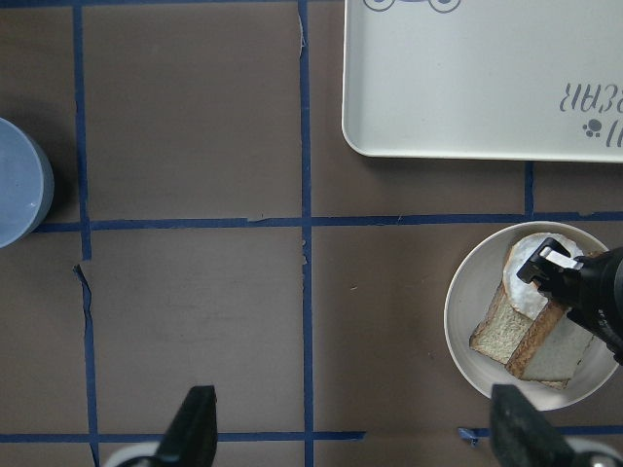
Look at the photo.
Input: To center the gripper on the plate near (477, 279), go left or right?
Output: Right
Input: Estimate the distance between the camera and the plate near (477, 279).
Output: 19.2 in
